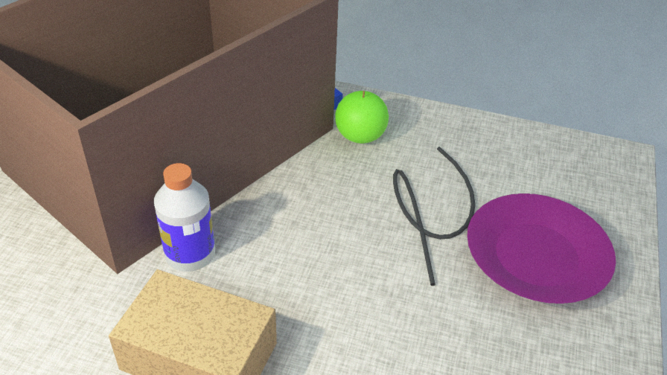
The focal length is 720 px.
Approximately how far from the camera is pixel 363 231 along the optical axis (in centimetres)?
91.1

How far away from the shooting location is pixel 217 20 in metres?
1.101

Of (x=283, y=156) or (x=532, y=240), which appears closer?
(x=532, y=240)

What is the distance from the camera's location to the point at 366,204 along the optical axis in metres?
0.946

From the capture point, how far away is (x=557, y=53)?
2819mm

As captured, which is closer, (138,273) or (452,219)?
(138,273)

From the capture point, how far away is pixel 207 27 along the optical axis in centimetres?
111.4

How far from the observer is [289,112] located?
951mm

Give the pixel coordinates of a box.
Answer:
[192,331]

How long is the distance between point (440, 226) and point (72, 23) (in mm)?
542

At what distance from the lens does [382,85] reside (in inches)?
103.36

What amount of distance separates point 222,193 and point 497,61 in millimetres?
2056

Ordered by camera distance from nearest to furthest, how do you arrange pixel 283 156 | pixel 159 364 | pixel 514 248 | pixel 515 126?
pixel 159 364
pixel 514 248
pixel 283 156
pixel 515 126

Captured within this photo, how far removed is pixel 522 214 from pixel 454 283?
0.149m

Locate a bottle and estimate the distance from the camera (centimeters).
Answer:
[184,220], 79.5 centimeters

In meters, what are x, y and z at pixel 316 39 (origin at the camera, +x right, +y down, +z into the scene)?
(-0.021, -0.190, 0.917)

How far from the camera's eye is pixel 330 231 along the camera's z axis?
2.980 feet

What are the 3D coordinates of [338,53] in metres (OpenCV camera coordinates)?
(0.019, -0.515, 2.767)

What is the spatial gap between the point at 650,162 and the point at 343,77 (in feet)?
5.660

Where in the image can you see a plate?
[541, 248]
